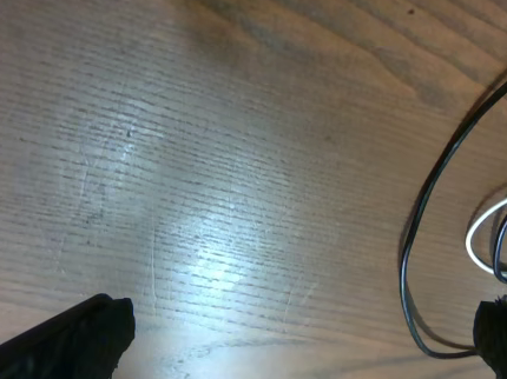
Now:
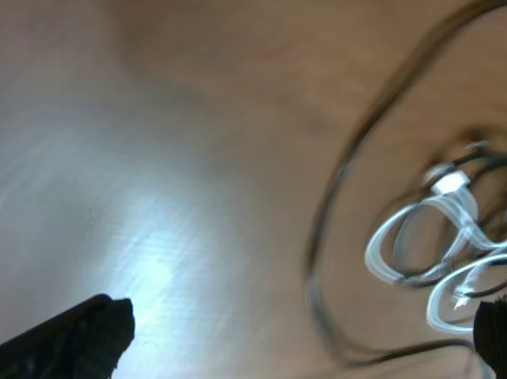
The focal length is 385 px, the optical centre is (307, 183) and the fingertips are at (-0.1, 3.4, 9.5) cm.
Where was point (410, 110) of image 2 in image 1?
out of view
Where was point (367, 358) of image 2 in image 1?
[446, 351]
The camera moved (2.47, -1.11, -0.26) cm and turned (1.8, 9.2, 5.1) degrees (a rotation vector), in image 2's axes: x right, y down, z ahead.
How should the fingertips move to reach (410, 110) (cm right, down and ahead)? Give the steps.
Same point in image 1: out of view, so can't triangulate
Depth ≈ 23.6 cm
Right of the camera = (x − centre x) × depth ÷ focal length = (410 − 307) × 23.6 ÷ 385 = 6.3 cm
Down from the camera = (y − centre y) × depth ÷ focal length = (110 − 183) × 23.6 ÷ 385 = -4.5 cm
Offset = (right, down, depth) − fingertips = (6.3, -4.5, 23.6) − (-0.1, 3.4, 9.5) = (6.4, -7.9, 14.1) cm
Between the fingers? no
